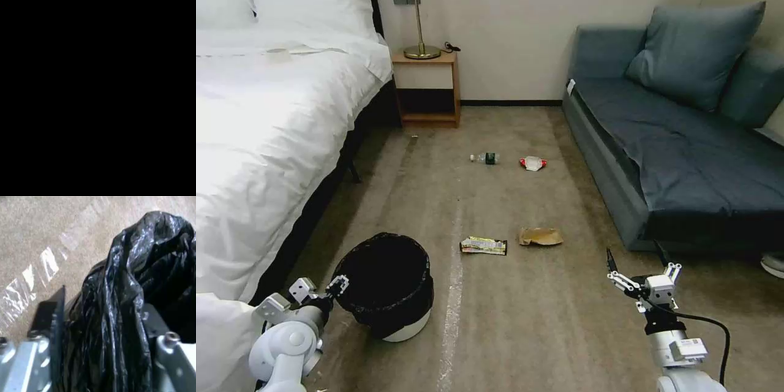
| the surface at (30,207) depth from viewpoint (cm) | 40.7 |
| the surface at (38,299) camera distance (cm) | 35.9 |
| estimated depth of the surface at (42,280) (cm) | 37.7 |
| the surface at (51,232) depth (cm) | 42.9 |
